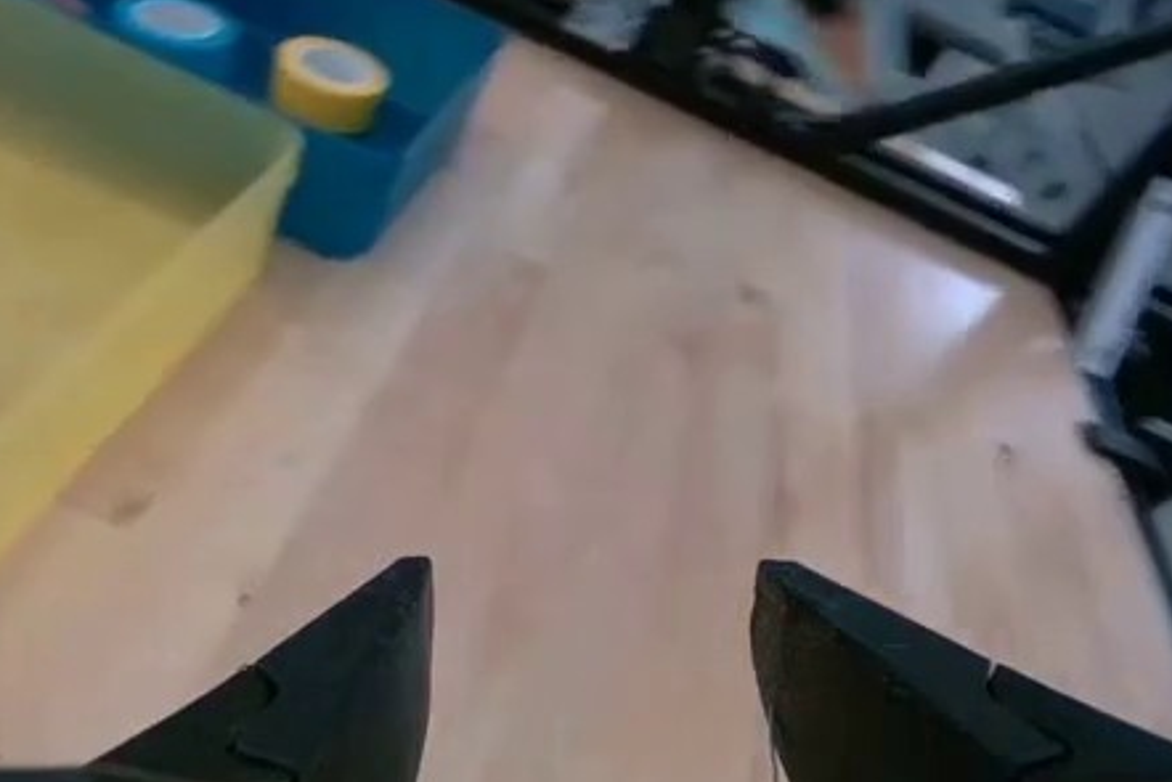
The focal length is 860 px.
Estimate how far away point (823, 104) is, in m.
0.71
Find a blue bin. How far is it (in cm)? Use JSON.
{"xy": [385, 173], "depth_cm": 37.7}
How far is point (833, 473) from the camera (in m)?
0.43
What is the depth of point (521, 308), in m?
0.44
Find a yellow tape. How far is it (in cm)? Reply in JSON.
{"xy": [332, 78], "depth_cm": 47.4}
